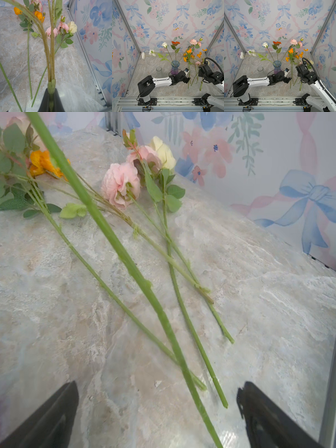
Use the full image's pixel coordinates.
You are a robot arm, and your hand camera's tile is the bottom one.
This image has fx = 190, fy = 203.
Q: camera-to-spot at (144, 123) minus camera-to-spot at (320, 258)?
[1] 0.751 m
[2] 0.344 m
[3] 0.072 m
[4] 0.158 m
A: [3] 0.072 m
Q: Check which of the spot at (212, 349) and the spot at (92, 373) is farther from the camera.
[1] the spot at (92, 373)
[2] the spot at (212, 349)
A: [2] the spot at (212, 349)
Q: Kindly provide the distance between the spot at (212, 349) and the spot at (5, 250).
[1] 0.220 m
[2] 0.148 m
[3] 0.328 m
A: [3] 0.328 m
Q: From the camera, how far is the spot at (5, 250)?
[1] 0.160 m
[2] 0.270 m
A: [2] 0.270 m
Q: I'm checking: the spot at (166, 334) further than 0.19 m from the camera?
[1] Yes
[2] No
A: [1] Yes
